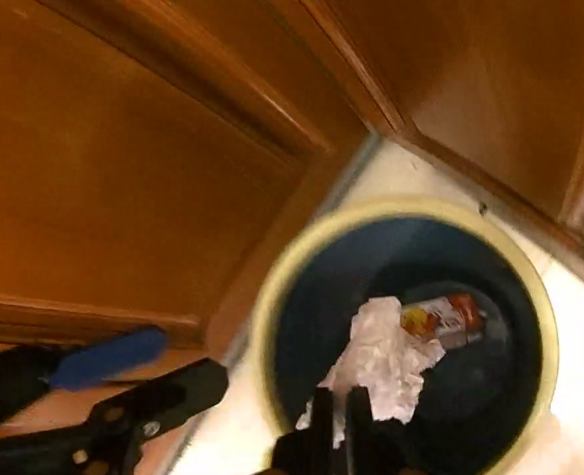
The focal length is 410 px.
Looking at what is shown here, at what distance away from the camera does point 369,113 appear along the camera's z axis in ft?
1.422

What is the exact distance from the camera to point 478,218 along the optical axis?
257mm

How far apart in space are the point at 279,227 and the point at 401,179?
19.0 cm

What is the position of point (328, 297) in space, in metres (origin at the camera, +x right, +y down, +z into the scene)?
(0.036, 0.058, 0.391)

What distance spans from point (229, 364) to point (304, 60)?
1.447 ft

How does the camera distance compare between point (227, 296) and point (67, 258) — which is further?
point (227, 296)

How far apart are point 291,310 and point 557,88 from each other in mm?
272

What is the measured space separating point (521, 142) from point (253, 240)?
0.318 metres

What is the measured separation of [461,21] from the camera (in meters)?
0.161

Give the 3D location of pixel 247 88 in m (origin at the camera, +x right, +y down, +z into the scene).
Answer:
(-0.042, -0.134, 0.347)

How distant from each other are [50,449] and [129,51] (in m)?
0.256

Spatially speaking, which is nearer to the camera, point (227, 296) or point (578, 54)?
point (578, 54)

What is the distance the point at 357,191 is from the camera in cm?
58.3

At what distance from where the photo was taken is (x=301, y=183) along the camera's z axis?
0.483m

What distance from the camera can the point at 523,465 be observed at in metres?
0.373

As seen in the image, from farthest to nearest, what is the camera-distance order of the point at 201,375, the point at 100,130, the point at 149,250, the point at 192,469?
the point at 192,469, the point at 149,250, the point at 100,130, the point at 201,375

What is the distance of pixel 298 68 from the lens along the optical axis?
369mm

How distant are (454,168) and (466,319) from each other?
0.168m

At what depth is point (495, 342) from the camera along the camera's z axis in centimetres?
39.3

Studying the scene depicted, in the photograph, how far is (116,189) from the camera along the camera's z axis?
0.310m

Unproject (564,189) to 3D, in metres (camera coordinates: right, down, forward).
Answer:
(0.187, -0.040, 0.236)

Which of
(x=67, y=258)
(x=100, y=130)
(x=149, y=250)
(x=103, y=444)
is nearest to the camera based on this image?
(x=103, y=444)

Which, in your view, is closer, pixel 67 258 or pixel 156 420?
pixel 156 420
